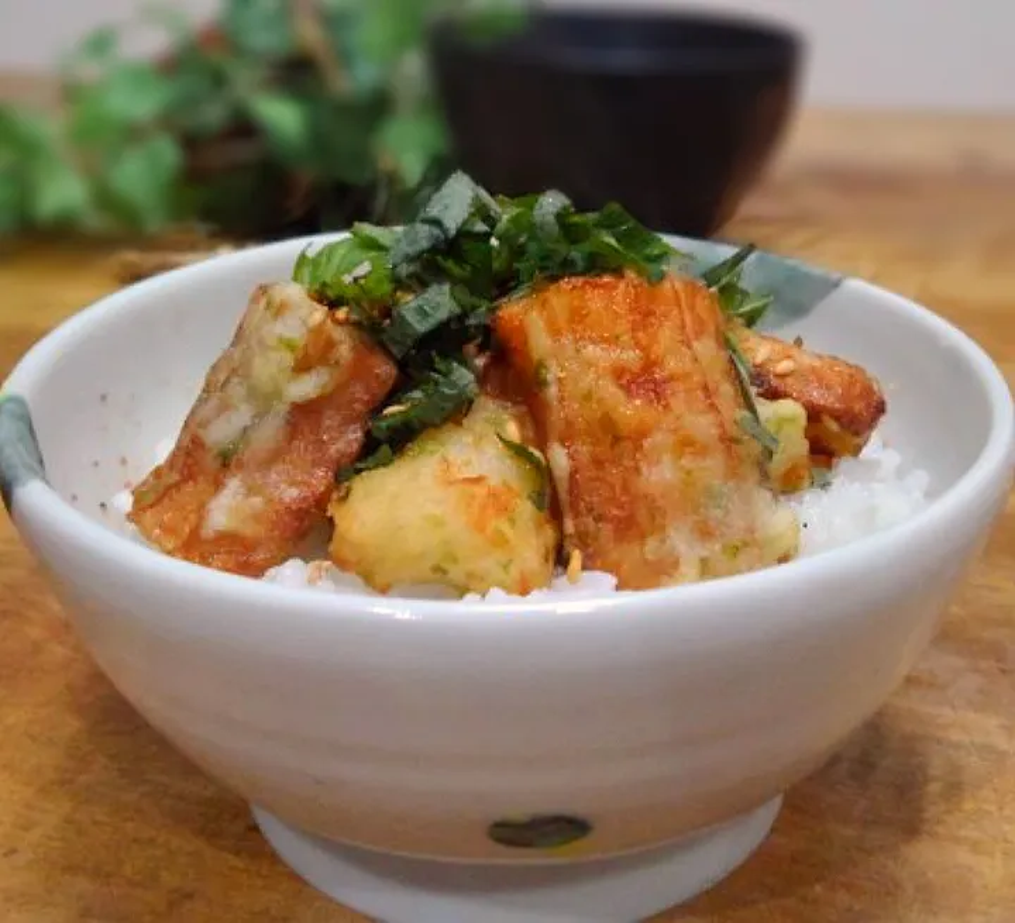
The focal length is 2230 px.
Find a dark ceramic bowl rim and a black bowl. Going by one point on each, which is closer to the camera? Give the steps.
Dark ceramic bowl rim: at (639, 62), depth ≈ 62.0 cm
Black bowl: at (619, 109), depth ≈ 55.6 cm
Depths: 55.6 < 62.0
Answer: black bowl
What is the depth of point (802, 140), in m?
0.808
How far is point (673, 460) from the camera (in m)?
0.303
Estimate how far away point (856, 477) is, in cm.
34.9
